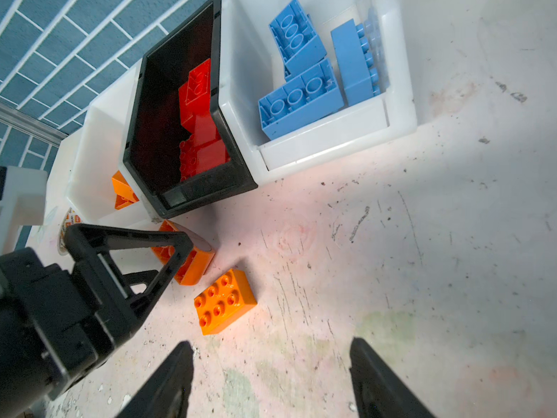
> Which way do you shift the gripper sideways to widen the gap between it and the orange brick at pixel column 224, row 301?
right
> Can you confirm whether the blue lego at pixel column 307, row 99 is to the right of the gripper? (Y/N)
Y
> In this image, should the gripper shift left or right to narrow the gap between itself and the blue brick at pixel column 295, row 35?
right
